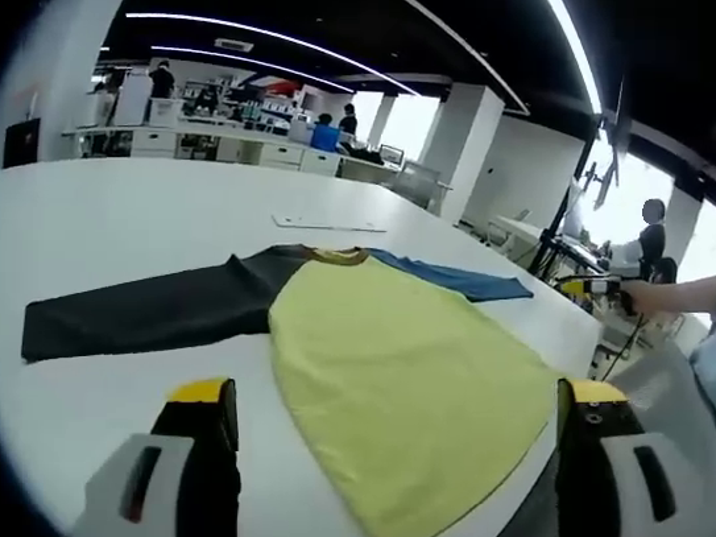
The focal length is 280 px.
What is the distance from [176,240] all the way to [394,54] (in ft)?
16.789

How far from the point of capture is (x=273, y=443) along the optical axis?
17.0 cm

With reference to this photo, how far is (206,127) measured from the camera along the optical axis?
2.155 metres

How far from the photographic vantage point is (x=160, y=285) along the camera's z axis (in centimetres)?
27.1

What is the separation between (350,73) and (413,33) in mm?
3139

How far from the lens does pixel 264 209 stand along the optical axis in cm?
59.8

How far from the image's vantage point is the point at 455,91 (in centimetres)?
389.3

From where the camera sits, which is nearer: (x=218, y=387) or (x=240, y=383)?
(x=218, y=387)

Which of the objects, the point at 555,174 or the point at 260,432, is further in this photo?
the point at 555,174

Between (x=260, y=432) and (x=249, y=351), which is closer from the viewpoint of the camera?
(x=260, y=432)

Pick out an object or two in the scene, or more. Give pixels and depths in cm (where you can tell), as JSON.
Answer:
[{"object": "long-sleeved shirt", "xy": [408, 378], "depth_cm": 26.9}, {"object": "white table", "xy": [91, 219]}]

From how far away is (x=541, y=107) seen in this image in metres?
3.461

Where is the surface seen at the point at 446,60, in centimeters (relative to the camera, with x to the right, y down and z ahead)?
(128.5, -333.3, 334.6)

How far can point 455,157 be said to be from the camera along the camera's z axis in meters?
4.007

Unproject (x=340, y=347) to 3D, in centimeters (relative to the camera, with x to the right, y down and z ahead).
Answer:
(-1.9, 8.3, 28.5)

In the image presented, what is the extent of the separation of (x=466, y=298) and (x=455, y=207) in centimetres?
440.2

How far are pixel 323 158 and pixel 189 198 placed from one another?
2110mm

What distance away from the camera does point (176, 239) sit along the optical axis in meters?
0.371
